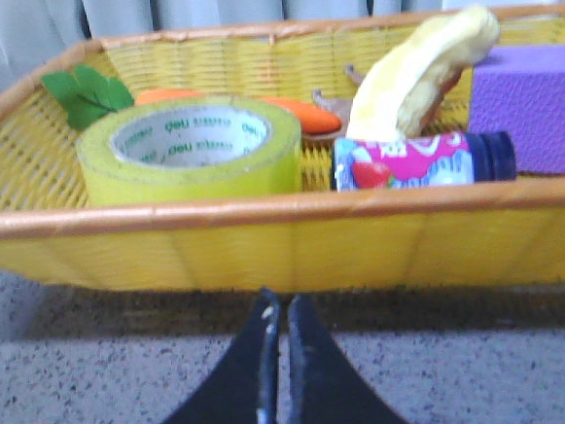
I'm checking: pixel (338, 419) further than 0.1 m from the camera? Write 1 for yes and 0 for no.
0
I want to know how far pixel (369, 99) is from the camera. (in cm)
30.3 cm
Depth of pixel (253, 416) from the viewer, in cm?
6.8 cm
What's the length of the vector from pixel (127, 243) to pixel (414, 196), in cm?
9.9 cm
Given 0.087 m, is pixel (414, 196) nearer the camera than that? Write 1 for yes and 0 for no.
0
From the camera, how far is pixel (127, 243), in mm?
167 mm
